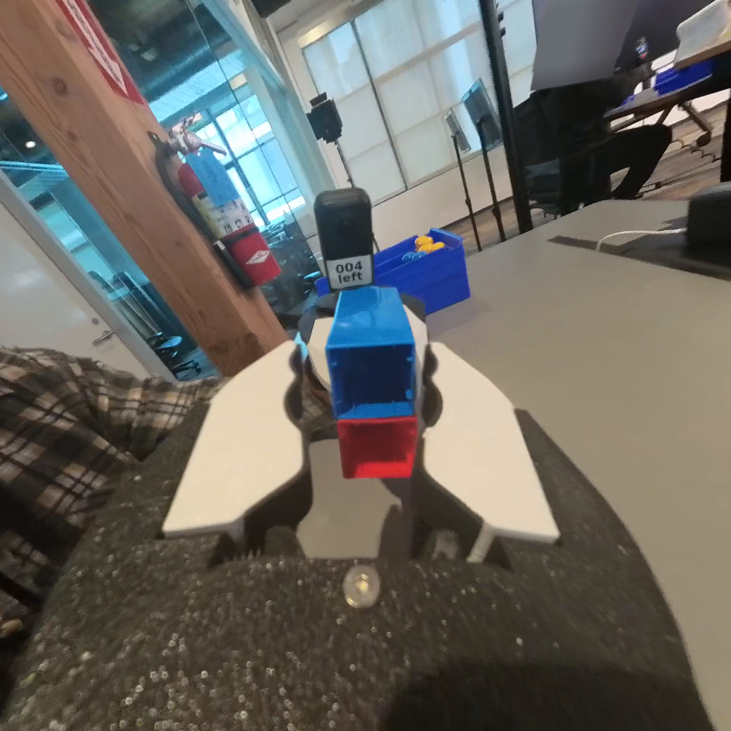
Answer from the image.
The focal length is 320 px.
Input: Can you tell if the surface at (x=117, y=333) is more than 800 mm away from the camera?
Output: yep
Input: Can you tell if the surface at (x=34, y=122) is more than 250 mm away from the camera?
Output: yep
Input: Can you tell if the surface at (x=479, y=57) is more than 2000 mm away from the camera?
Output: yep
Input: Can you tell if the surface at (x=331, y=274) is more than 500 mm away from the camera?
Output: nope
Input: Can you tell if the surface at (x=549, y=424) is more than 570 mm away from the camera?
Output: nope
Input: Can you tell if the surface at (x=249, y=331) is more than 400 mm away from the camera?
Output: yep
